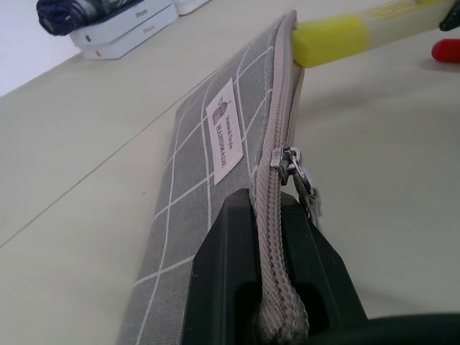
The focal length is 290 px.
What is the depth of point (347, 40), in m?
0.148
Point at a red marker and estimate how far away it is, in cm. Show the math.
Location: (446, 50)
Endpoints: (445, 39), (445, 62)
Span in pixels = 62 − 39 = 23 px
Physical span ≈ 1.8 cm
Distance = focal length × physical span / span in pixels = 290 × 1.8 / 23 = 22.7 cm
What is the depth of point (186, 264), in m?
0.122
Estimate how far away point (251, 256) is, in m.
0.062
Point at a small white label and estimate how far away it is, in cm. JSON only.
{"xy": [221, 111], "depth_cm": 15.2}
